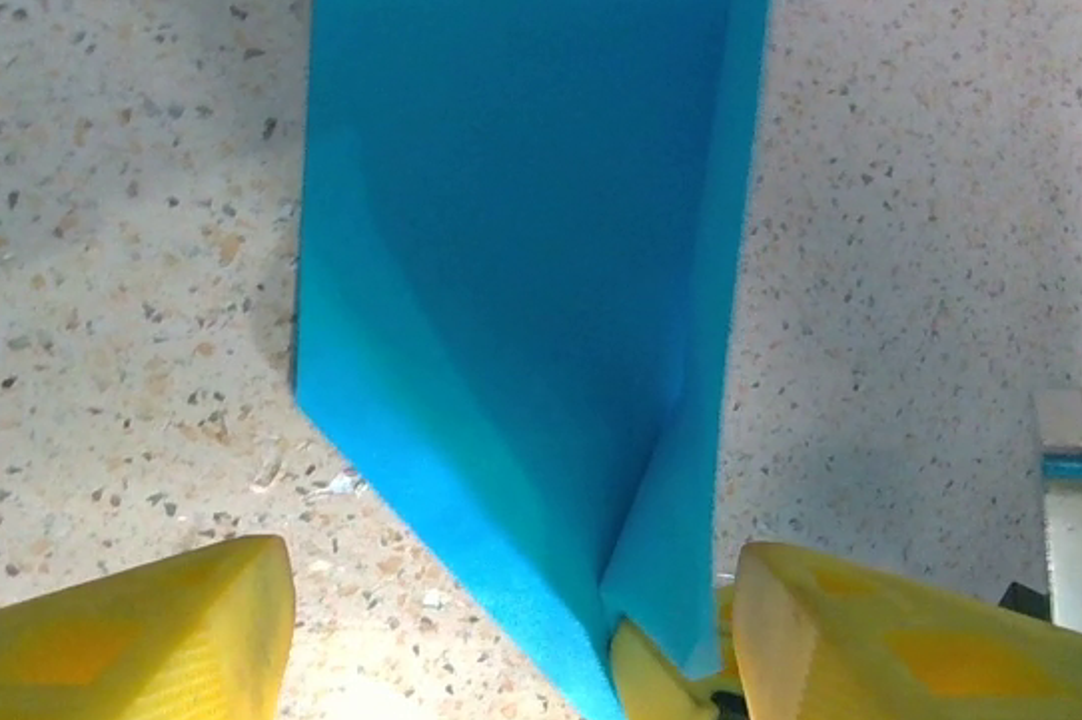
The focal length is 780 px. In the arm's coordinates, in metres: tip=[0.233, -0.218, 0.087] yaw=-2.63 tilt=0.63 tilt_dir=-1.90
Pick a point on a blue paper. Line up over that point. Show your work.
Blue paper: pixel (512, 208)
Spot straight below the gripper: (336, 441)
Offset right in the picture ~ 0.040 m
Offset up in the picture ~ 0.049 m
Picture right, in the arm's axes = (cos(yaw), sin(yaw)) = (cos(-2.63), sin(-2.63)) = (-0.872, -0.490)
Picture up, in the arm's axes = (-sin(yaw), cos(yaw)) = (0.490, -0.872)
Move = offset right * picture right + offset up * picture up = 0.040 * (-0.872, -0.490) + 0.049 * (0.490, -0.872) = (-0.011, -0.062) m
New position = tip + move = (0.233, -0.218) + (-0.011, -0.062) = (0.222, -0.280) m
Distance to move = sqrt((-0.011)**2 + (-0.062)**2) = 0.063 m
Lined up already (within 0.02 m)? 0.063 >= 0.02, so no
